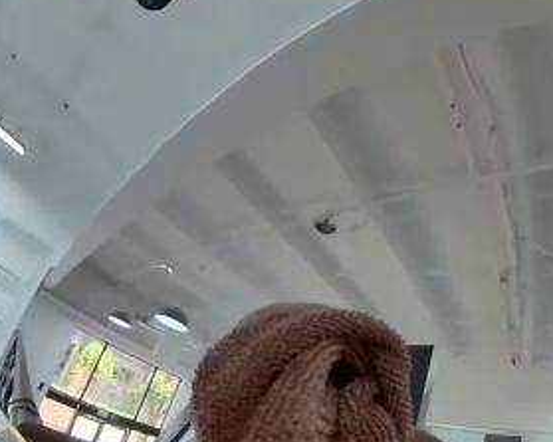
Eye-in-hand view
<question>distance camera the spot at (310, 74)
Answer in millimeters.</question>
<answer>Maybe 1031 millimeters.</answer>
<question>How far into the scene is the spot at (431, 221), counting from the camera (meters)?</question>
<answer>About 3.140 meters from the camera.</answer>
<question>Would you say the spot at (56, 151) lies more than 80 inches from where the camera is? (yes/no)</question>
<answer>yes</answer>
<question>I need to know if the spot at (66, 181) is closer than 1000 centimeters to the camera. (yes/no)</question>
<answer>yes</answer>
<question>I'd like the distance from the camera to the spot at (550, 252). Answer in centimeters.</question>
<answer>I'd estimate 246.7 centimeters.</answer>
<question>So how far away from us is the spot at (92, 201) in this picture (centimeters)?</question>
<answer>About 542.1 centimeters.</answer>
